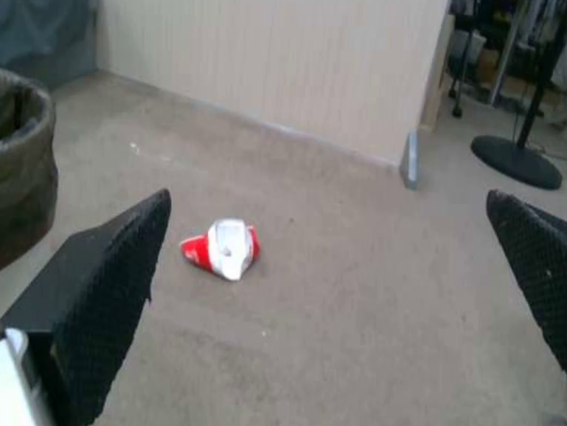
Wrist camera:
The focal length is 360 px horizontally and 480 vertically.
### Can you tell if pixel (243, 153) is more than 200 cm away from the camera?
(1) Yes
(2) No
2

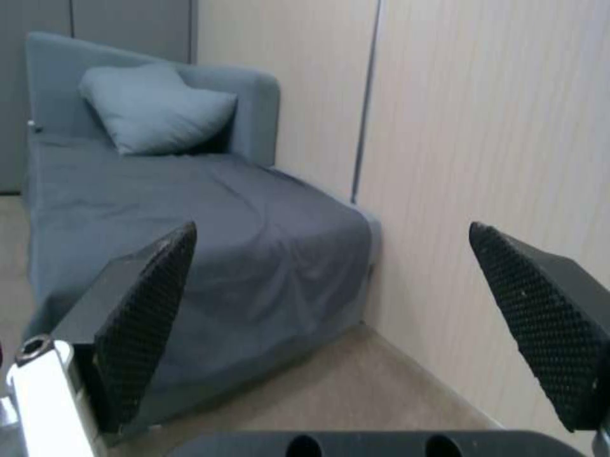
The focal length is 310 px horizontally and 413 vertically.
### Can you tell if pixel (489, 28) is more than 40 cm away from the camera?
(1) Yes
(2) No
1

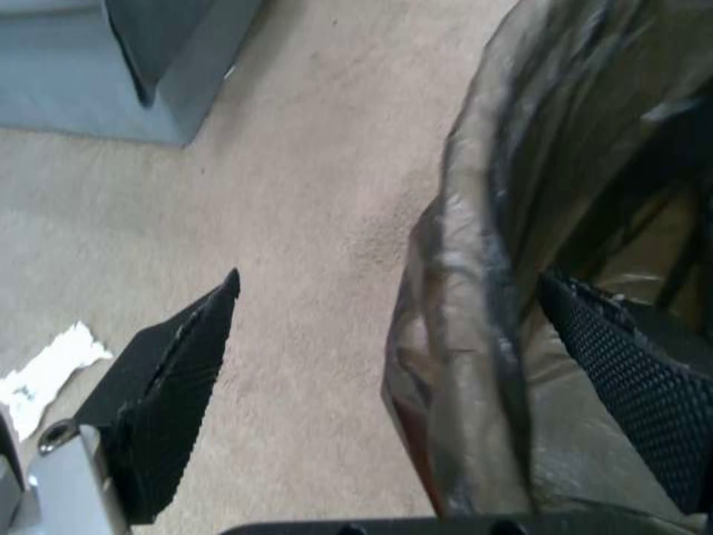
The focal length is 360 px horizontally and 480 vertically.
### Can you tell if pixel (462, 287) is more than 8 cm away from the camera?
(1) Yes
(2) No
1

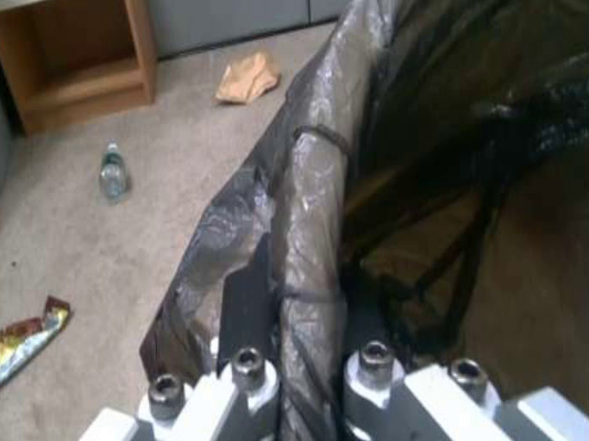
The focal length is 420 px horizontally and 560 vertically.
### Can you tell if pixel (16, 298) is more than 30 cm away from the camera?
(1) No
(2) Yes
2

